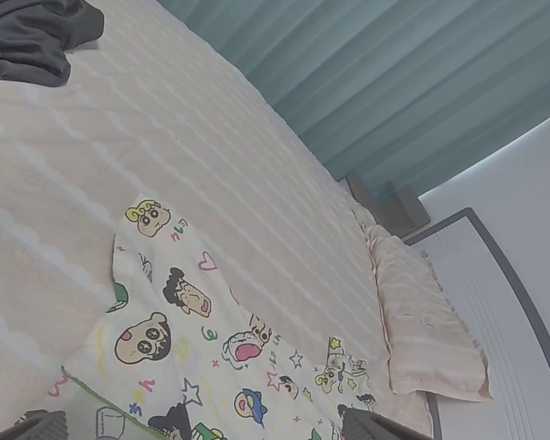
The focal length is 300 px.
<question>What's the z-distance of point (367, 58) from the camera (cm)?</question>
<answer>around 131 cm</answer>
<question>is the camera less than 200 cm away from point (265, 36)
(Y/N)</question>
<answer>Y</answer>
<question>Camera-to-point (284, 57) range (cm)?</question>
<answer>around 131 cm</answer>
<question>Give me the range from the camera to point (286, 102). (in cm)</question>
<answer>around 143 cm</answer>
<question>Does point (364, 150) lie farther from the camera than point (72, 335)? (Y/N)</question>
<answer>Y</answer>
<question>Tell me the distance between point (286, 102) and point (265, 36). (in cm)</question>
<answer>around 32 cm</answer>
